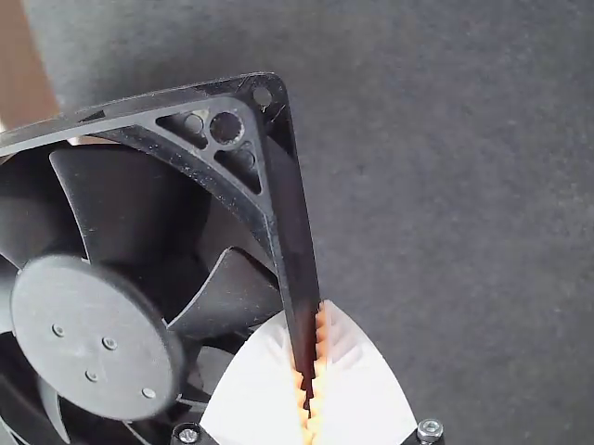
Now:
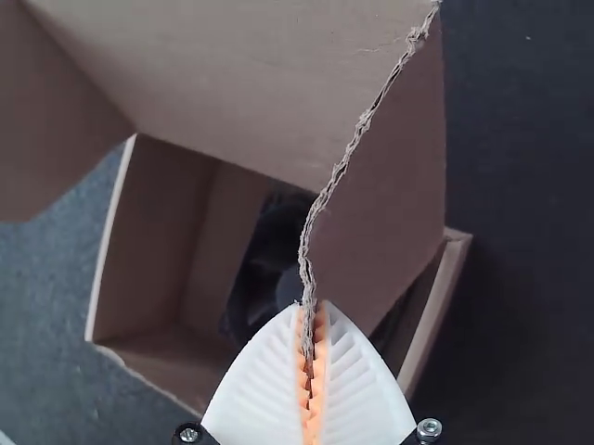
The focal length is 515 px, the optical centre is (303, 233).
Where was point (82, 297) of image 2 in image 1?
out of view
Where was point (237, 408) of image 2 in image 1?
moved
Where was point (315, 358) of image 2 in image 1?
moved
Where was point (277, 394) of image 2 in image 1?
moved
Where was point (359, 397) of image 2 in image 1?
moved
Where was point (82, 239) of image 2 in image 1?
out of view
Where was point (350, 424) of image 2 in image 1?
moved
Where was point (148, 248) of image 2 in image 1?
out of view
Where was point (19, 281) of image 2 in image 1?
out of view
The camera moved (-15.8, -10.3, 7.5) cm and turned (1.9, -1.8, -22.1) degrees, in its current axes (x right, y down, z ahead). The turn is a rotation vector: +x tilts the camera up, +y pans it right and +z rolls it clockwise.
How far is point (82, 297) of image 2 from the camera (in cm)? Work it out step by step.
In image 1: out of view, so can't triangulate
Depth by eye ≈ 38.9 cm
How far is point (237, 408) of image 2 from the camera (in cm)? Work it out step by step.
In image 1: it moved, so can't triangulate
Depth by eye ≈ 11.4 cm
